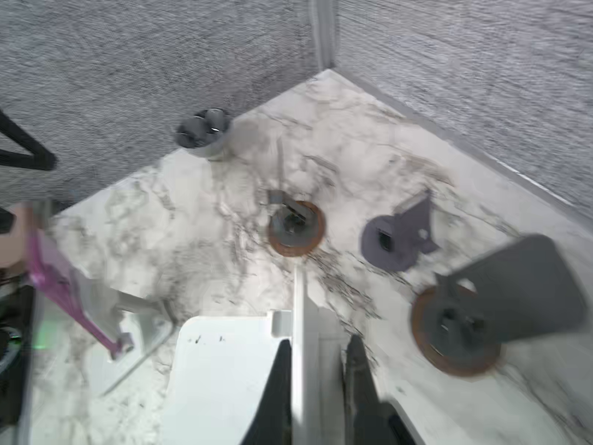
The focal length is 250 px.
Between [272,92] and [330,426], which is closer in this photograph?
[330,426]

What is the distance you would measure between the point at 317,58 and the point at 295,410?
0.768 m

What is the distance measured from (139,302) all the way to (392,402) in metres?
0.313

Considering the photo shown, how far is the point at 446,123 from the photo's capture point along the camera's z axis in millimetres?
459

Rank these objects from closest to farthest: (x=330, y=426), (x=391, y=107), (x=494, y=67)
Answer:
(x=330, y=426)
(x=494, y=67)
(x=391, y=107)

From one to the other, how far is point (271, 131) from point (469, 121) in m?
0.378

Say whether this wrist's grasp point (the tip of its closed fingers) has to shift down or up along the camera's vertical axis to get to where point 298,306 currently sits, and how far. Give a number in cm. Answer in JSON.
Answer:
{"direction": "up", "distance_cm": 2.0}

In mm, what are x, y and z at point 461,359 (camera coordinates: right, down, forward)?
(172, 132, 255)

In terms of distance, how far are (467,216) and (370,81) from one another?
1.308ft

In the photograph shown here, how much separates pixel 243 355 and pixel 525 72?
1.537 ft

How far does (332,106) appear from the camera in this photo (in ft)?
1.771

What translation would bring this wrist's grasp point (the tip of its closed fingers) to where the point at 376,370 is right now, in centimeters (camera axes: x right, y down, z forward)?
(8.5, 10.6, 18.1)

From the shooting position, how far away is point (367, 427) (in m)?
0.058

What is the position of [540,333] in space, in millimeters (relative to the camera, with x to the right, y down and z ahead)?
(170, 72, 168)

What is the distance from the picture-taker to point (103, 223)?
49.0 cm

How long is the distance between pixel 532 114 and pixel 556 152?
0.196 ft

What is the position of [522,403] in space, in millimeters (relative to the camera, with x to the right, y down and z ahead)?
(217, 162, 236)

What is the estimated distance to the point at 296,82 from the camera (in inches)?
27.02

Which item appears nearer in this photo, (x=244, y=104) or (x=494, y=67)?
(x=494, y=67)

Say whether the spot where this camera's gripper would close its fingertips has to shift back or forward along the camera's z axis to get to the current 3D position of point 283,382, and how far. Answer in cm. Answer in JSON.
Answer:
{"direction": "back", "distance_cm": 2.4}

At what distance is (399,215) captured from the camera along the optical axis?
0.855 ft

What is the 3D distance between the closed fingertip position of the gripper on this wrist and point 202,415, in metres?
0.096

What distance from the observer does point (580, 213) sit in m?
0.332

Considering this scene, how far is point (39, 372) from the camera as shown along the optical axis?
1.184 ft

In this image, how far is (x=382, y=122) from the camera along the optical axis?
1.580 feet

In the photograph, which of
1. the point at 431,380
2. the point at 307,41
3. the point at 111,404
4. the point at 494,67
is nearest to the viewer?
the point at 431,380

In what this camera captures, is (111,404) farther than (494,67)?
No
